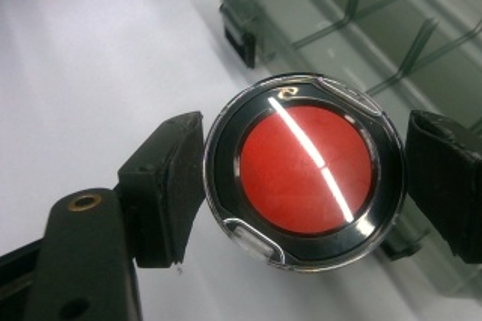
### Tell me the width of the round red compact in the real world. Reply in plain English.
5.5cm

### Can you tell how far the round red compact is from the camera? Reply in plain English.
Somewhere near 9.0cm.

